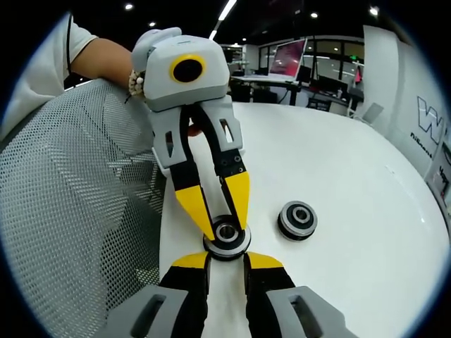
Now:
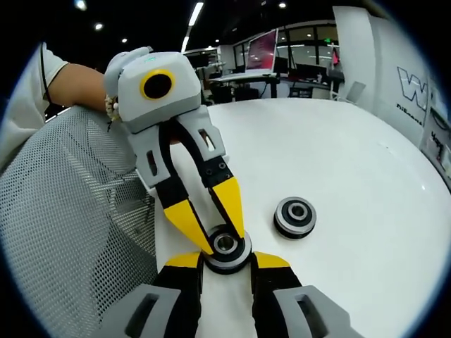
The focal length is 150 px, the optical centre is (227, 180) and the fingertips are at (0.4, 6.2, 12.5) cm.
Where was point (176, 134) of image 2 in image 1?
[197, 120]
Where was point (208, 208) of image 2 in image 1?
[215, 198]
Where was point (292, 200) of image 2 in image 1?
[297, 204]
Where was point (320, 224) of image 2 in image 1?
[319, 230]
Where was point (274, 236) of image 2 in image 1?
[276, 234]
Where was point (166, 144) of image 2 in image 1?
[186, 129]
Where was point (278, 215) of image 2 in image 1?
[283, 215]
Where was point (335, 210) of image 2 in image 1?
[334, 221]
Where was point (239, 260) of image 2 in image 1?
[237, 250]
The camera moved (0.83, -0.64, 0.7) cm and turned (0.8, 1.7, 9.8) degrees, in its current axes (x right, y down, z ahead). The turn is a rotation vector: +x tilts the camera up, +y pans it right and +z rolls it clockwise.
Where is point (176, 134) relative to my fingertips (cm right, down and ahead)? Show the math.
In image 1: (197, 120)
Lens distortion: too large to triangulate
Estimated depth: about 13.7 cm
Right of the camera: about -5.1 cm
Down from the camera: about -4.6 cm
From the fingertips = (right, down, depth) - fingertips = (-5.1, -4.6, 13.7) - (0.4, 6.2, 12.5) = (-5.5, -10.8, 1.2) cm
Between the fingers? no
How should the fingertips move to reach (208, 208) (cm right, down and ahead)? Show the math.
In image 1: (215, 198)
Lens distortion: small
With the camera's turn undone = (215, 198) rotated by (-0.8, -1.7, -9.8) degrees = (214, 202)
Shift in x = 214 - 208 = 6 px, too small to triangulate
Estimated depth: about 16.7 cm
Right of the camera: about -2.1 cm
Down from the camera: about 3.3 cm
From the fingertips = (right, down, depth) - fingertips = (-2.1, 3.3, 16.7) - (0.4, 6.2, 12.5) = (-2.5, -2.9, 4.2) cm
Between the fingers? no
